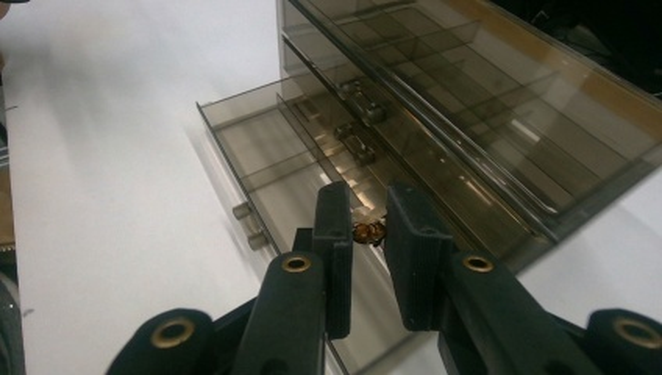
Given point (49, 100) and point (509, 192), the farther one from the lens is point (49, 100).
Given the divided drawer near (266, 164) and the small gold-brown trinket near (369, 232), the farther one from the lens is the divided drawer.
Given point (551, 239) and point (60, 314), the farther one from the lens is point (60, 314).
Given point (373, 297) and point (631, 244), the farther one from the lens is point (631, 244).
By my estimate, point (611, 100) is 7.4 in from the camera.
A string stretched from the small gold-brown trinket near (369, 232) to the divided drawer near (266, 164) would measure 7.5 in.
